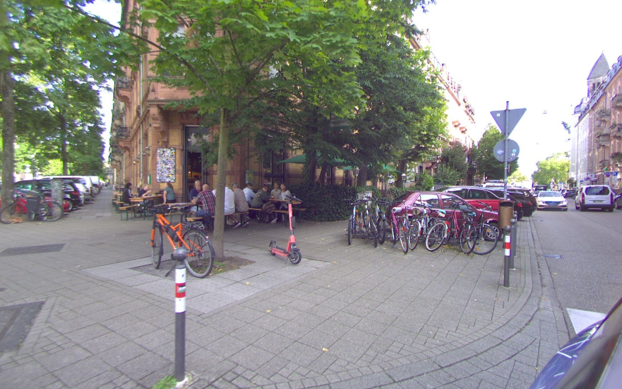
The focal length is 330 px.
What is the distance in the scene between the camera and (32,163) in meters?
71.3

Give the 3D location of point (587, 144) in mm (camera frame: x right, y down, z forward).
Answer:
(55172, -9540, 66511)

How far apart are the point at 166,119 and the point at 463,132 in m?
59.5

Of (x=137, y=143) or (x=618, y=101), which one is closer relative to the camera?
(x=137, y=143)

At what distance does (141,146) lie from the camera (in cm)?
1695

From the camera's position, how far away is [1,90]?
11742 mm

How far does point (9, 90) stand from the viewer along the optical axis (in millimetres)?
11857

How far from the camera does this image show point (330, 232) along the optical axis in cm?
952

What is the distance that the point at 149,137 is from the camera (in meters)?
14.6

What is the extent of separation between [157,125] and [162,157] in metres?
1.47

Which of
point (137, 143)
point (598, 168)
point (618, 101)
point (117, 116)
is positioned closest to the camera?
point (137, 143)

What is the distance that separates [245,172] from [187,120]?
3.22m

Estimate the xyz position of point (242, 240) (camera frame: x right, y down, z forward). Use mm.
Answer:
(-1679, 1069, 7961)

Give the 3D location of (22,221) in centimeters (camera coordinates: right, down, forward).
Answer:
(-993, 89, 1110)

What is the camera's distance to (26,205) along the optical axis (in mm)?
10937

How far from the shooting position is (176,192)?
45.5 feet

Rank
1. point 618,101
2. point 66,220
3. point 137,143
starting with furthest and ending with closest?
point 618,101
point 137,143
point 66,220

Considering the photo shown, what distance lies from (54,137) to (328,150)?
29268 mm

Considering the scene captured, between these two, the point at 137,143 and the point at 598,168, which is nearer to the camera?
the point at 137,143

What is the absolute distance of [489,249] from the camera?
7.64m

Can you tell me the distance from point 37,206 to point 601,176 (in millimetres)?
69921

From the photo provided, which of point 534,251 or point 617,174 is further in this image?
point 617,174

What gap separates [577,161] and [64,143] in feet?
326
